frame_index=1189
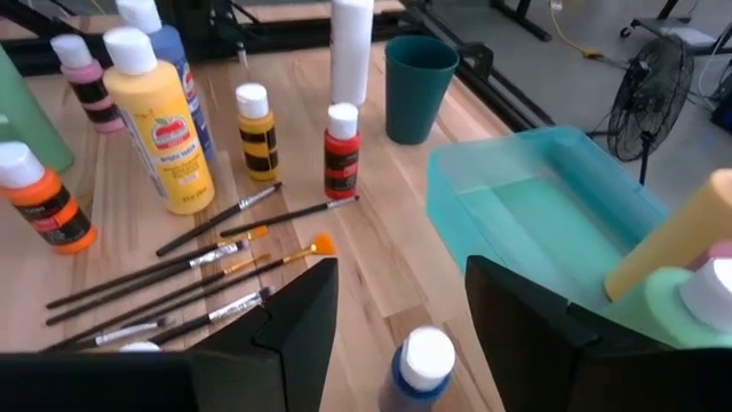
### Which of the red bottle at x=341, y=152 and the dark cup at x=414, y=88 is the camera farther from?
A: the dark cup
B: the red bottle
A: the dark cup

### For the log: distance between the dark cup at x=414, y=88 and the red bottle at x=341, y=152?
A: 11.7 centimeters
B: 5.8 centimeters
A: 11.7 centimeters

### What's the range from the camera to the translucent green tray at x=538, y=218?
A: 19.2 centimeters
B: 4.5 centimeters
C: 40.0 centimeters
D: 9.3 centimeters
C: 40.0 centimeters

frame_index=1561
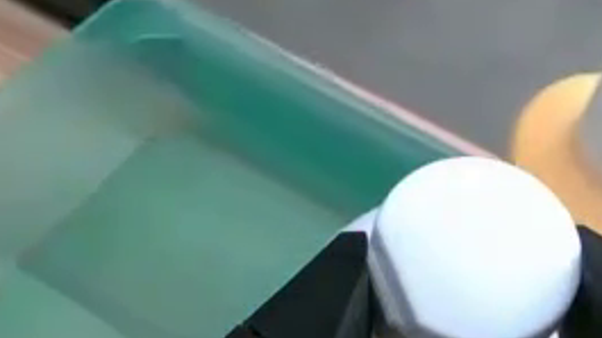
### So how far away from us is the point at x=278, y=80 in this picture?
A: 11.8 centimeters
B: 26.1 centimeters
B: 26.1 centimeters

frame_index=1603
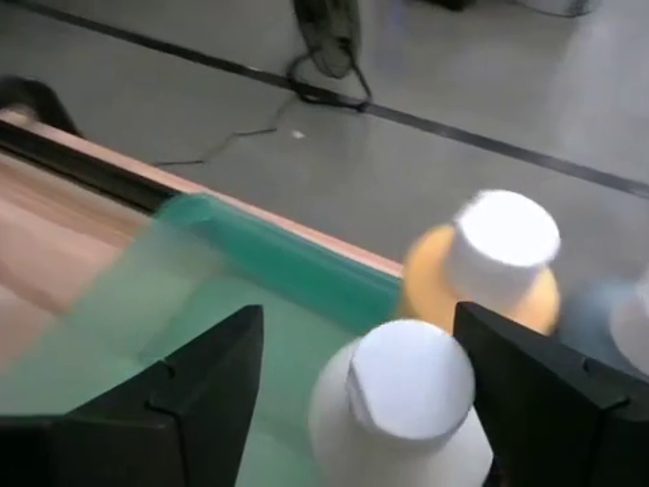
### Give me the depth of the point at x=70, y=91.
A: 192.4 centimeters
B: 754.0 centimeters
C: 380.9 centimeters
A: 192.4 centimeters

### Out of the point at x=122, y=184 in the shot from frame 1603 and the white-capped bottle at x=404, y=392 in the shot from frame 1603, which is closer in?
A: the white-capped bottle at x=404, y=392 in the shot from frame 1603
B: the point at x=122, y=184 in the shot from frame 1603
A: the white-capped bottle at x=404, y=392 in the shot from frame 1603

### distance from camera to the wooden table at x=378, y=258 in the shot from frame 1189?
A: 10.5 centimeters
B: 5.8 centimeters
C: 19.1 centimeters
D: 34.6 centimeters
D: 34.6 centimeters

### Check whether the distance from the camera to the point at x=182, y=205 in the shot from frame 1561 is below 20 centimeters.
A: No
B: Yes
A: No

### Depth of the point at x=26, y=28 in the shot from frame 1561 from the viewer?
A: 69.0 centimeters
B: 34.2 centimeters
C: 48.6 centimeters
B: 34.2 centimeters

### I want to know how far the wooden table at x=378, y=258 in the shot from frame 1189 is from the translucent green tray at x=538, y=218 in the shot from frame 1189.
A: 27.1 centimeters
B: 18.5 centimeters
B: 18.5 centimeters

